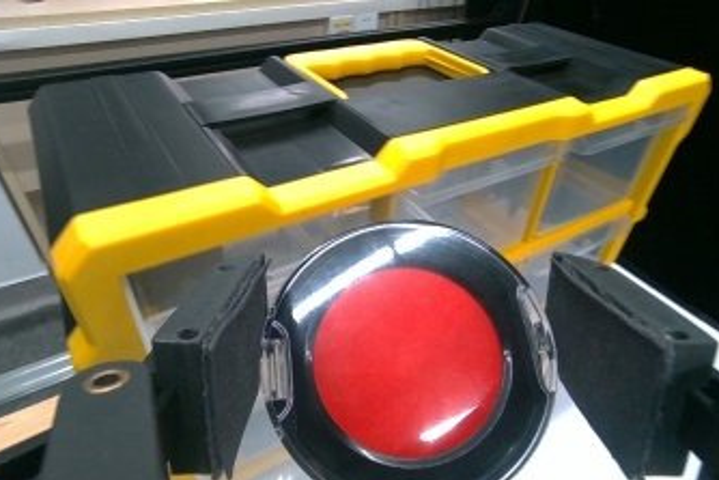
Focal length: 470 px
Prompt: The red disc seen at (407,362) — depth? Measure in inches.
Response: 3.2 inches

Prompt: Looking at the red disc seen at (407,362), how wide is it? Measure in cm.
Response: 3.3 centimetres

